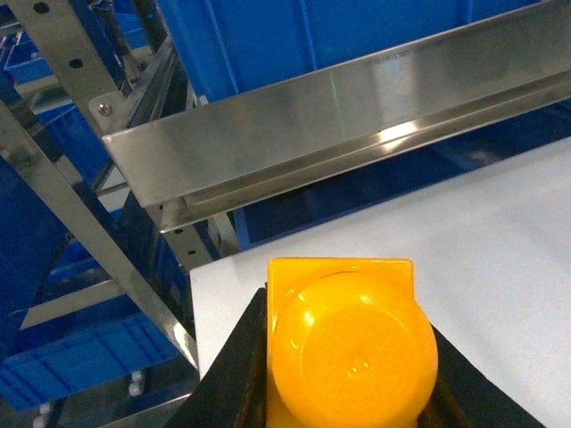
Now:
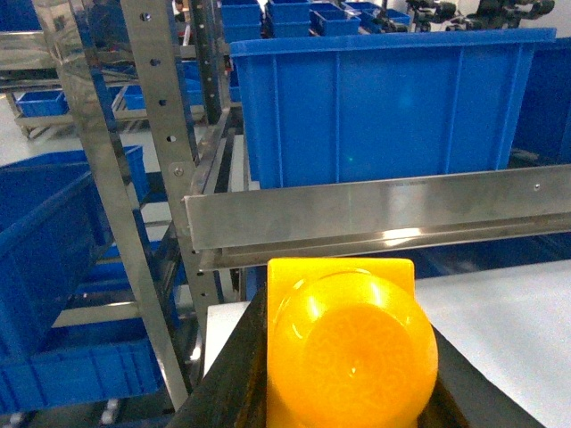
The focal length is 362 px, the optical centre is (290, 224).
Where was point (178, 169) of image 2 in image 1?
[104, 106]
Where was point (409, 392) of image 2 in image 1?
on the gripper
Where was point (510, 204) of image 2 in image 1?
[561, 51]
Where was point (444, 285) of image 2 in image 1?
[476, 182]
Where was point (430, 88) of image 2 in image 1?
out of view
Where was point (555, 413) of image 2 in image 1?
out of view
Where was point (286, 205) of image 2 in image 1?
[251, 118]
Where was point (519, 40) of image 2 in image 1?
out of view
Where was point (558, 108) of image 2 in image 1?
out of view
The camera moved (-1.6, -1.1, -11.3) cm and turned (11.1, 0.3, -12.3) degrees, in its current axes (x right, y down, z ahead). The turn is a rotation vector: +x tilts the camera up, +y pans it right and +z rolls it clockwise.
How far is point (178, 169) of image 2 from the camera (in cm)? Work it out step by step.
Match in image 1: (104, 106)
Lens distortion: small
With the camera's turn undone = (104, 106) rotated by (-11.1, -0.3, 12.3) degrees = (132, 145)
Shift in x = 132 - 178 = -46 px
Pixels from centre = 132 - 290 = -158 px
Depth = (focal length × move right - pixels from centre × move ahead) / shift = (362 × (-1.6) - (-158) × (-11.3)) / (-46) = (-579.2 - 1785.4) / (-46) = -2364.6 / (-46) = 51.4 cm
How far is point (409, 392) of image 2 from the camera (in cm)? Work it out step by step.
Match in image 1: it moves with the camera, so can't triangulate
Depth by eye ≈ 6.1 cm
